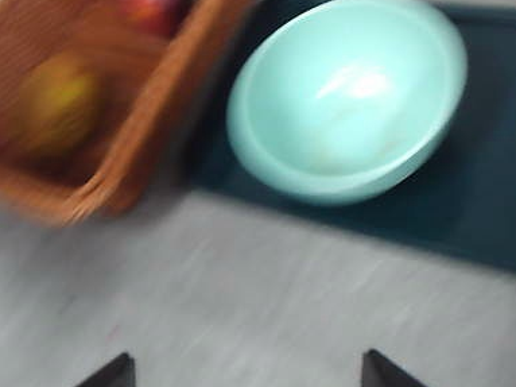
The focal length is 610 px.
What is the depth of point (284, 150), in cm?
36.8
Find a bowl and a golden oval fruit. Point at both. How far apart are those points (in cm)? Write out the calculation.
Bowl: pixel (348, 92), depth ≈ 38.1 cm
Golden oval fruit: pixel (61, 105), depth ≈ 42.5 cm
Offset across the image ≈ 19.3 cm
Depth offset = 42.5 − 38.1 = 4.4 cm
Straight-line distance = √(offset across the image² + depth offset²) = √(19.3² + 4.4²) = 19.8 cm
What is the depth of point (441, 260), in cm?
33.0
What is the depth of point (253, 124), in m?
0.351
